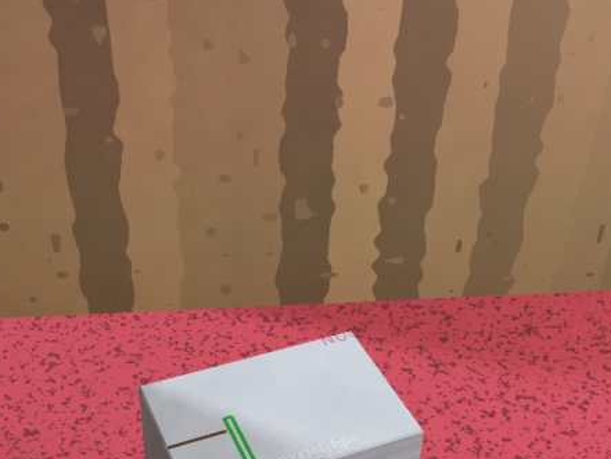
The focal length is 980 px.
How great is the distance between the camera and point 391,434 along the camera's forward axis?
1.215 feet

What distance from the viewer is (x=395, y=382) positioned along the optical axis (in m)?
0.63

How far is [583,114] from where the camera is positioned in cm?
78.8

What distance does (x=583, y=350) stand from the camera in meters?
0.67
